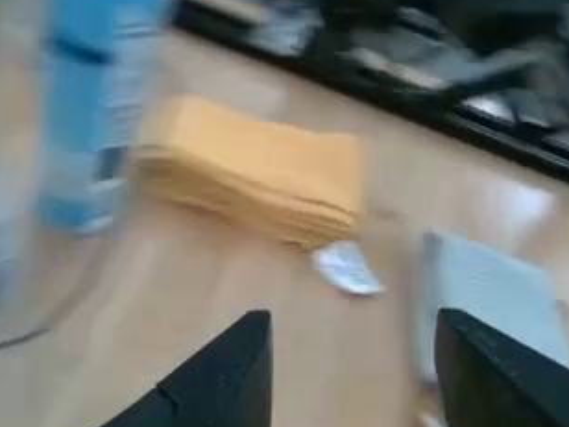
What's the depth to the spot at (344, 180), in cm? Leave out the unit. 49.0
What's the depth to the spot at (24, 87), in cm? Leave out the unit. 51.6
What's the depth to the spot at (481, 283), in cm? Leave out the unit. 45.2
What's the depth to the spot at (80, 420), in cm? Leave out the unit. 30.1
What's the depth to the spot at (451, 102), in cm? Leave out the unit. 71.6
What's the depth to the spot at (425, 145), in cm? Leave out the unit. 68.4
